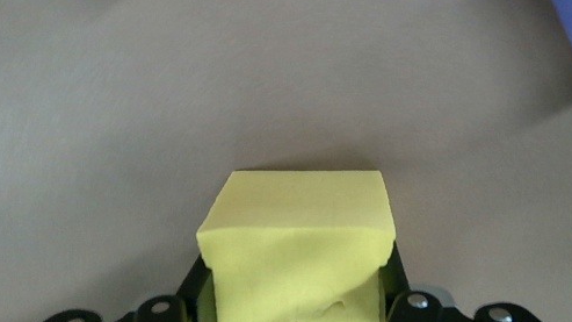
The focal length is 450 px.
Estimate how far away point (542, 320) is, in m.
0.198
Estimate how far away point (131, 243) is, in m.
0.192
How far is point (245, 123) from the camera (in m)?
0.187
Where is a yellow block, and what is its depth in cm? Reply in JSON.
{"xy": [295, 245], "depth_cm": 13.3}
